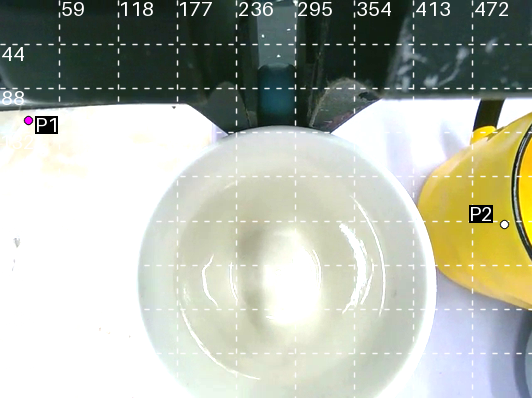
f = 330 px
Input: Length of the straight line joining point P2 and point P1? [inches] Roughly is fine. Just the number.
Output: 10
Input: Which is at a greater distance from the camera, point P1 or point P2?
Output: point P1
